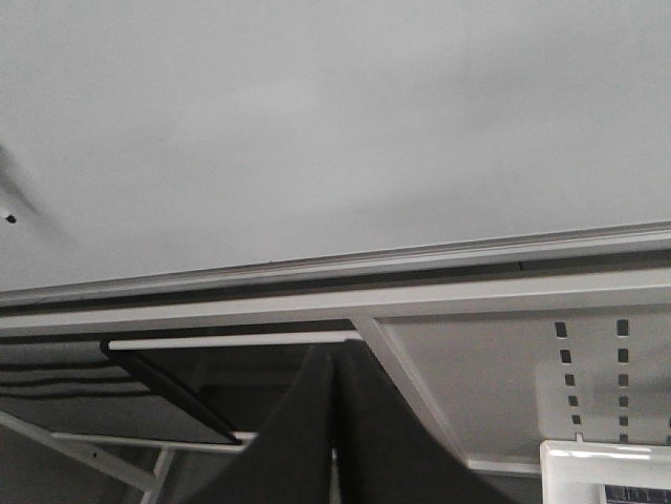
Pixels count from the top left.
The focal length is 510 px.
**Question:** Find the depth of the spot at pixel (109, 120). Report lengths in m.
**Answer:** 0.287 m

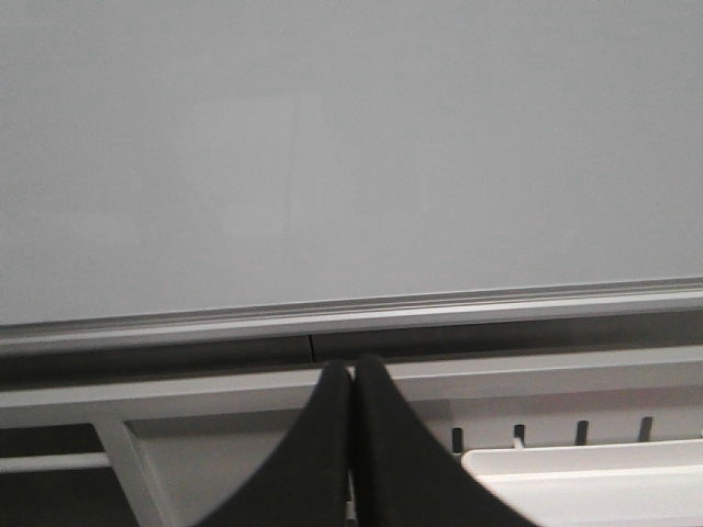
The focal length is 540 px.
**Question:** Find the depth of the spot at pixel (247, 323). Report lengths in m.
**Answer:** 0.303 m

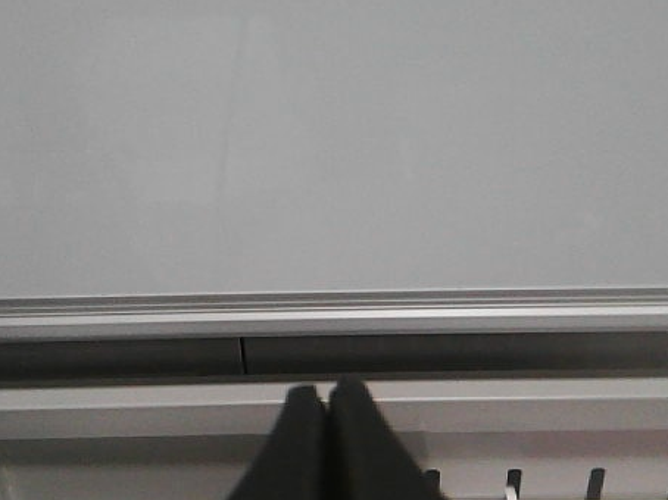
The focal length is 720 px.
**Question:** Find the depth of the spot at pixel (590, 411). Report lengths in m.
**Answer:** 0.339 m

